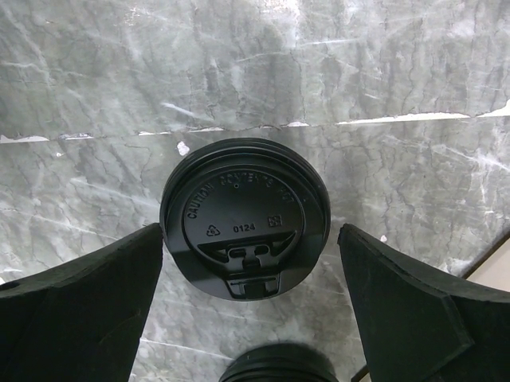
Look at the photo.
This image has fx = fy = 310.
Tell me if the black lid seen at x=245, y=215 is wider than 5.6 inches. no
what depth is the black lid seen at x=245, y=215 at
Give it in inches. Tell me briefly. From the viewpoint of this photo, the black lid seen at x=245, y=215 is 6.0 inches away.
